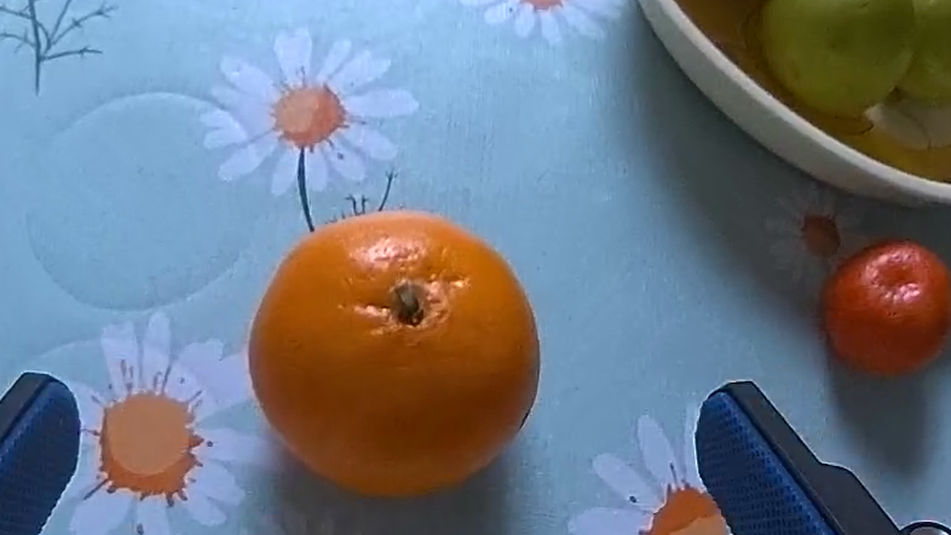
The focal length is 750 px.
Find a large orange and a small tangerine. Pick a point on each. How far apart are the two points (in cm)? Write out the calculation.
Large orange: pixel (395, 351), depth ≈ 13.0 cm
Small tangerine: pixel (888, 306), depth ≈ 16.1 cm
Gap in the image plane ≈ 12.9 cm
Depth gap = 16.1 − 13.0 = 3.1 cm
Straight-line distance = √(gap in the image plane² + depth gap²) = √(12.9² + 3.1²) = 13.3 cm
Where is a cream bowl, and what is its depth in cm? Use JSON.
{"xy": [701, 61], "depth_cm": 19.7}
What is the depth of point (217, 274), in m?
0.188
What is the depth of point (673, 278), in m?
0.193
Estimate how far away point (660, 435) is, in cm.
16.9
